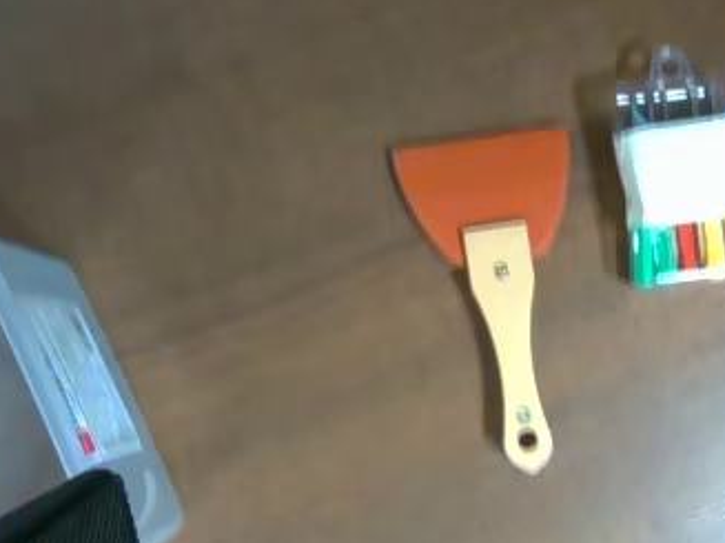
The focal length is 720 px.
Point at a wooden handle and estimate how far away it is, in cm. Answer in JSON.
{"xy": [497, 242], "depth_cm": 38.4}
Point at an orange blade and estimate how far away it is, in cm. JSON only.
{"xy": [491, 178], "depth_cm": 39.7}
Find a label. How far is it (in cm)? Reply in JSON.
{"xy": [107, 437], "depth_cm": 33.0}
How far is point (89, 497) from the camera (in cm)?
8.6
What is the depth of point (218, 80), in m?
0.413
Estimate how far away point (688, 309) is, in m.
0.395
